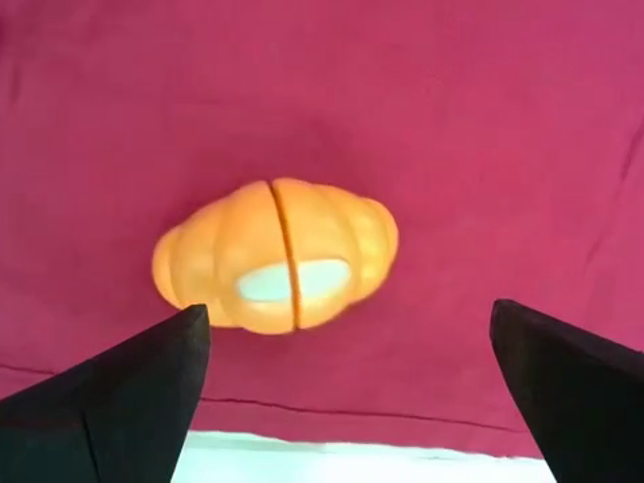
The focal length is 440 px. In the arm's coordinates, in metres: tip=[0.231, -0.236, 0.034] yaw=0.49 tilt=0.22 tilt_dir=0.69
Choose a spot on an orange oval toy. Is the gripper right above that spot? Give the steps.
Orange oval toy: pixel (277, 255)
Going straight down, the gripper lands at: (336, 301)
Error right in the picture ≈ -0.017 m
Error up in the picture ≈ 0.015 m
Picture right, in the arm's axes = (cos(yaw), sin(yaw)) = (cos(0.49), sin(0.49)) = (0.882, 0.471)
Picture up, in the arm's axes = (-sin(yaw), cos(yaw)) = (-0.471, 0.882)
Move = error right × picture right + error up × picture up = -0.017 × (0.882, 0.471) + 0.015 × (-0.471, 0.882) = (-0.022, 0.005) m
New position = tip + move = (0.231, -0.236) + (-0.022, 0.005) = (0.209, -0.231) m
Length of the move = √((-0.022)² + 0.005²) = 0.023 m
Lined up (within 0.02 m)? 0.023 ≥ 0.02, so no
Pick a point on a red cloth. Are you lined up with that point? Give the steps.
Red cloth: pixel (519, 121)
Going straight down, the gripper lands at: (336, 301)
Error right in the picture ≈ 0.076 m
Error up in the picture ≈ 0.047 m
Picture right, in the arm's axes = (cos(yaw), sin(yaw)) = (cos(0.49), sin(0.49)) = (0.882, 0.471)
Picture up, in the arm's axes = (-sin(yaw), cos(yaw)) = (-0.471, 0.882)
Move = error right × picture right + error up × picture up = 0.076 × (0.882, 0.471) + 0.047 × (-0.471, 0.882) = (0.045, 0.077) m
New position = tip + move = (0.231, -0.236) + (0.045, 0.077) = (0.276, -0.159) m
Length of the move = √(0.045² + 0.077²) = 0.089 m
Lined up (within 0.02 m)? 0.089 ≥ 0.02, so no
